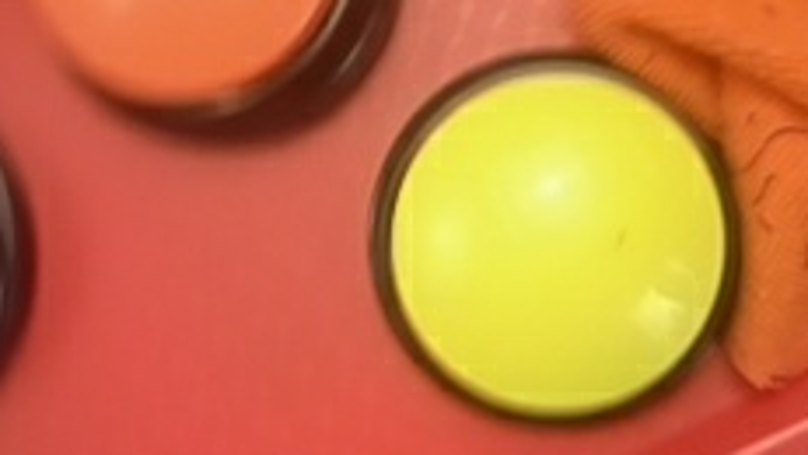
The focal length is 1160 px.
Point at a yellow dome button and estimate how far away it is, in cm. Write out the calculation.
Position in the image: (554, 243)
Endpoints: (424, 111), (678, 366)
Apparent size = sqrt((678 - 424)^2 + (366 - 111)^2) = 360 px
Real size ≈ 7.7 cm
Distance from the camera = focal length * real size / apparent size = 1160 * 7.7 / 360 = 24.8 cm
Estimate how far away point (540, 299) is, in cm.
24.1
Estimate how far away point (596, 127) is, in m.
0.241
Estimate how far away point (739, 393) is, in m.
0.271
